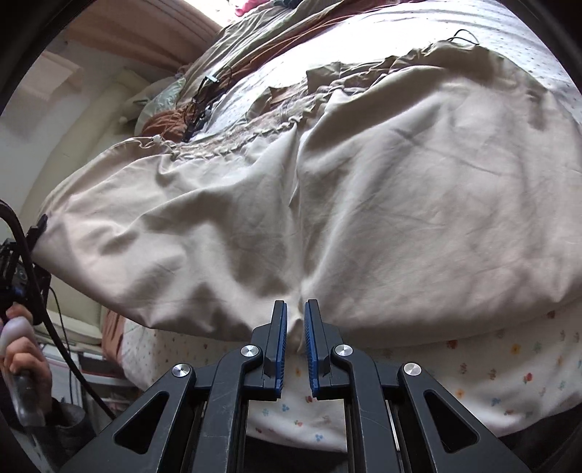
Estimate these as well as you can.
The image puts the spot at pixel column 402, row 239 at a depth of thirteen centimetres.
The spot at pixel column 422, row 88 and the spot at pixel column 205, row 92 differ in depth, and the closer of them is the spot at pixel column 422, row 88.
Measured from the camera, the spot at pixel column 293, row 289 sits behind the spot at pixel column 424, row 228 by four centimetres.
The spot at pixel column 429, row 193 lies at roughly thirteen centimetres from the camera.
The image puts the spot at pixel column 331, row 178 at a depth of eighteen centimetres.
